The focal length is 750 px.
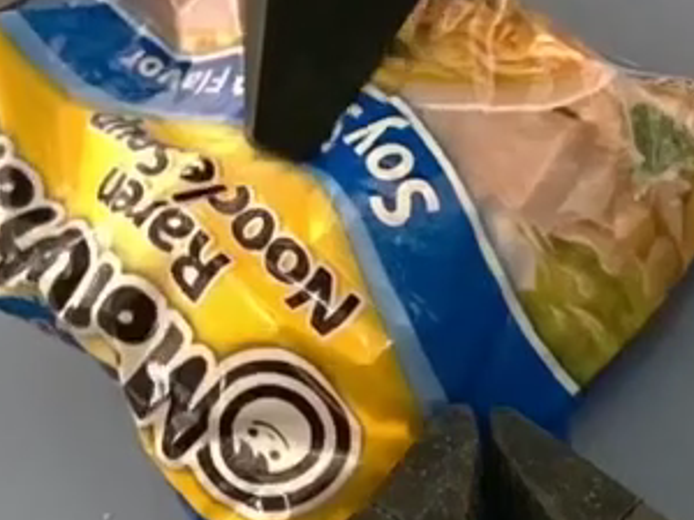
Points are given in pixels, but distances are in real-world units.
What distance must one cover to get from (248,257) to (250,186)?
0.013 m

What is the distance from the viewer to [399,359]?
10.0 centimetres

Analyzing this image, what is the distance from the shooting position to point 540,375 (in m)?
0.105

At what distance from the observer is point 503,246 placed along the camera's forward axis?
0.106 metres

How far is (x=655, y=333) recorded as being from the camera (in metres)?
0.119

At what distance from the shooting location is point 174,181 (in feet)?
0.384

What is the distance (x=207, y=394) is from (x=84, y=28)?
0.080m

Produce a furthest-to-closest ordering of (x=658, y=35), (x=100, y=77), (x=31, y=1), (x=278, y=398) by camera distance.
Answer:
(x=31, y=1), (x=658, y=35), (x=100, y=77), (x=278, y=398)

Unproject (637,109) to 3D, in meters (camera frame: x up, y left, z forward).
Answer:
(0.024, -0.046, 0.117)

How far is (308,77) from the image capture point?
0.384 feet

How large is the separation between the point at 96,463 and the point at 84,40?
79mm

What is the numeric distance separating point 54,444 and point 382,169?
0.296 ft

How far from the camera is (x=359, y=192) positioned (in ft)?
0.362

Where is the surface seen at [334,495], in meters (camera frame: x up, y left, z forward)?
(-0.031, 0.002, 0.096)

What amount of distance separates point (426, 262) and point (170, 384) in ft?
0.129

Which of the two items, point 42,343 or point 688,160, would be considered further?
point 42,343

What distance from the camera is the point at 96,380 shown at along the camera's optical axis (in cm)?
16.0

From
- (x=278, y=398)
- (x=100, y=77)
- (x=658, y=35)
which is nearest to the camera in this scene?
(x=278, y=398)

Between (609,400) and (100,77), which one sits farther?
(100,77)

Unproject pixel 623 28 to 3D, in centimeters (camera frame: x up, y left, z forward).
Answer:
(5.4, -6.4, 17.2)

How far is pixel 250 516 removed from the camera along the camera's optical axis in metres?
0.097

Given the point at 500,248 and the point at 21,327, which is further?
the point at 21,327

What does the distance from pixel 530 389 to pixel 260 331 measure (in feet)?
0.128
